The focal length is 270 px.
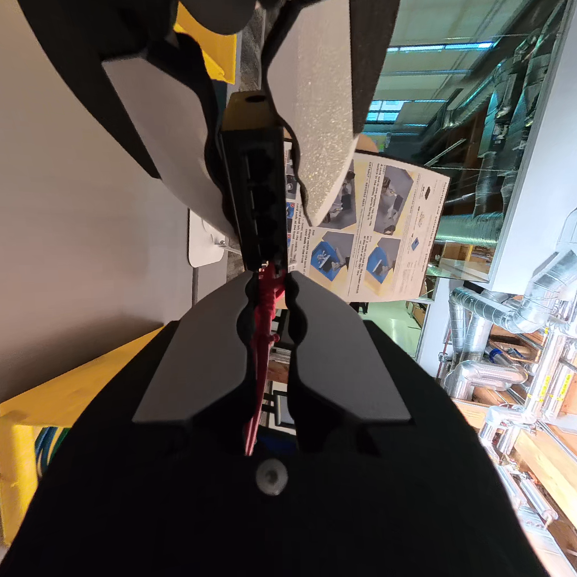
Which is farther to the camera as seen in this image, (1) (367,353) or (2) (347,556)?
(1) (367,353)

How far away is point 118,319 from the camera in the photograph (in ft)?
1.27

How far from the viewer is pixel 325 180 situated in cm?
11.7

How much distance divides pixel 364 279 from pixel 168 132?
0.52 metres

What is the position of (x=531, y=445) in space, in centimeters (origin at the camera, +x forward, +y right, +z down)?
(251.4, 216.1, 139.9)

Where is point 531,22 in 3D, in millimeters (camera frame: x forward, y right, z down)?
(3459, 2982, -3266)

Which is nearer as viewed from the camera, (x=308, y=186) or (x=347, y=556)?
(x=347, y=556)

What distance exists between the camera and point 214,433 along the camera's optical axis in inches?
2.63

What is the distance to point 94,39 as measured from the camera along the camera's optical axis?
0.07 metres

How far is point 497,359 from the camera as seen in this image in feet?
10.85

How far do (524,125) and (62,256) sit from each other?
414.6 cm

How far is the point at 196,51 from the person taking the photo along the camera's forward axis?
0.09 metres

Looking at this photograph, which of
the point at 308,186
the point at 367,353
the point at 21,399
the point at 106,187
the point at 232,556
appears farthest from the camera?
the point at 106,187

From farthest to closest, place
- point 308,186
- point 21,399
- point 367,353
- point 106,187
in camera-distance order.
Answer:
point 106,187 > point 21,399 > point 308,186 > point 367,353

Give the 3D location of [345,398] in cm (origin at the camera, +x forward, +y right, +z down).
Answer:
(7.0, 1.4, 2.8)

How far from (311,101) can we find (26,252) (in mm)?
316

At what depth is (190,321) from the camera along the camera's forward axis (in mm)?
93

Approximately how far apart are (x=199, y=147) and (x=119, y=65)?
0.03 metres

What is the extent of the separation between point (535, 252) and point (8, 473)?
10.912 ft

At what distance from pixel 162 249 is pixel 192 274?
0.12m

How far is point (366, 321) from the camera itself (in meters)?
0.10

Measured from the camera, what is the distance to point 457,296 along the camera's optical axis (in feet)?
10.84

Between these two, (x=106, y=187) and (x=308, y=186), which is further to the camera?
(x=106, y=187)
